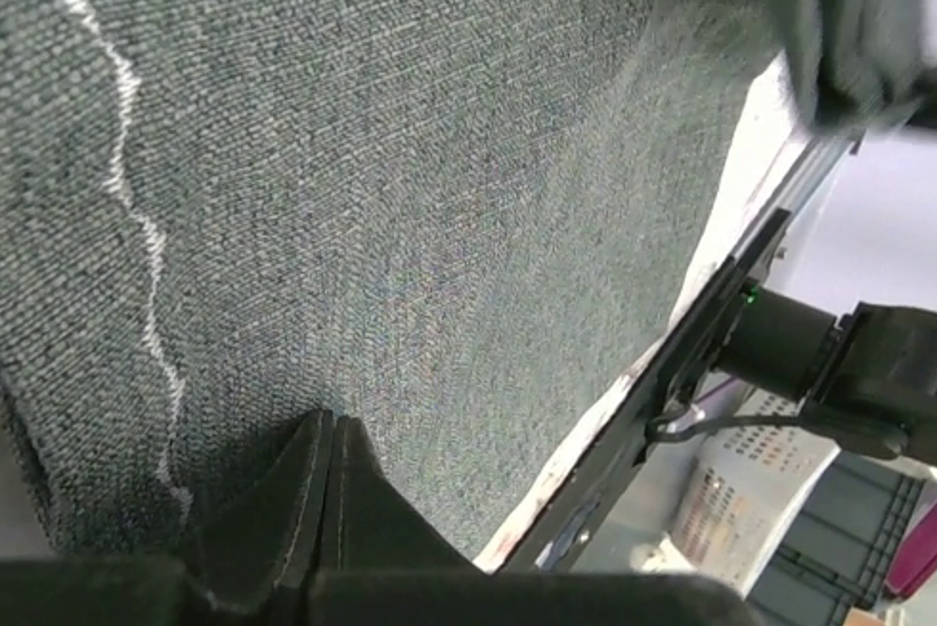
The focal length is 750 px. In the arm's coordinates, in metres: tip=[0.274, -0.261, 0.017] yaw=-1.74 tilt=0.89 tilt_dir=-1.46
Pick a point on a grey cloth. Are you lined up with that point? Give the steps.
Grey cloth: at (261, 146)
Where the gripper would land if lowered vertically: (333, 430)
Gap right in the image ≈ -0.013 m
Gap up in the image ≈ 0.064 m
Image right, in the arm's axes = (cos(yaw), sin(yaw)) = (cos(-1.74), sin(-1.74)) = (-0.168, -0.986)
Image up, in the arm's axes = (-sin(yaw), cos(yaw)) = (0.986, -0.168)
Move = gap right × image right + gap up × image up = -0.013 × (-0.168, -0.986) + 0.064 × (0.986, -0.168) = (0.065, 0.002) m
Goal = tip + move = (0.274, -0.261) + (0.065, 0.002) = (0.339, -0.259) m
Length of the move = √(0.065² + 0.002²) = 0.065 m
Lined up (within 0.02 m)? 0.065 ≥ 0.02, so no
